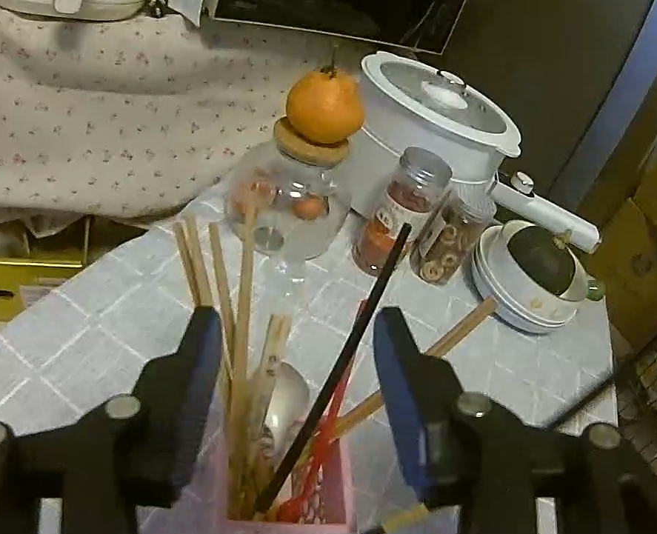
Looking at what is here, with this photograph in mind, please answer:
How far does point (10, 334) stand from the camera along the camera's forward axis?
0.30m

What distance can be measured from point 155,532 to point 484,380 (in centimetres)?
35.9

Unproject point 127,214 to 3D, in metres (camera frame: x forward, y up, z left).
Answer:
(0.592, 0.069, 0.282)

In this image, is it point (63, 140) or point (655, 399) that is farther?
point (655, 399)

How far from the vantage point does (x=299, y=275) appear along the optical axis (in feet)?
1.60

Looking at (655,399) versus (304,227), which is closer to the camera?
(304,227)

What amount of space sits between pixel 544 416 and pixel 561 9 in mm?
717

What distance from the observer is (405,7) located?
24.02 inches

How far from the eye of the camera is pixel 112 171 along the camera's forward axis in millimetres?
568

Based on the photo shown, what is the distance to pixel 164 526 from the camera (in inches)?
10.32

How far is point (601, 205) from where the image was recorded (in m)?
0.92

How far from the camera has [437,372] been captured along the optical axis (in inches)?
3.74

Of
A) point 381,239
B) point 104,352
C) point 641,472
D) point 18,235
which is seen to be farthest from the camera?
point 18,235

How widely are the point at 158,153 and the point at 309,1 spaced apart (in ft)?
0.99

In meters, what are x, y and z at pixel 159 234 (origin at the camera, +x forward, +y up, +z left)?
(0.452, 0.032, 0.176)

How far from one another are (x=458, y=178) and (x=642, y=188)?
878mm

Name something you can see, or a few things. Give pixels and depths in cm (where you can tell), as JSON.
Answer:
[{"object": "red utensil", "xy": [324, 432]}, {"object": "pink utensil holder", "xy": [291, 521]}, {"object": "metal spoon", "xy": [284, 399], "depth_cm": 24.6}, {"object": "orange", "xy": [324, 108], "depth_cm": 41.0}, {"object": "dark squash", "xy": [542, 258], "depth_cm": 50.8}, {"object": "black chopstick", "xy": [351, 346]}]

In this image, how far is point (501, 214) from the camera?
0.65m
